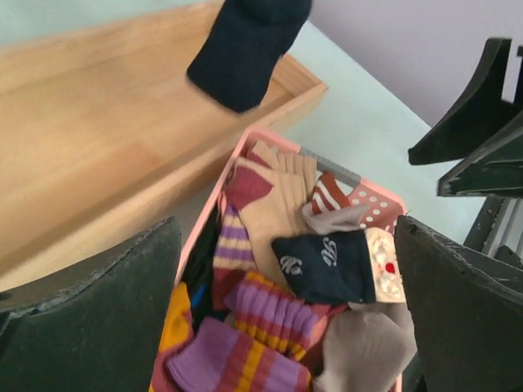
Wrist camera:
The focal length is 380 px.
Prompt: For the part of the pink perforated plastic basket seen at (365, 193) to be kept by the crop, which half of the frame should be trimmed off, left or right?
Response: left

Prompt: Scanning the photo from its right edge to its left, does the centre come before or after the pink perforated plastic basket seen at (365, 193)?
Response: after

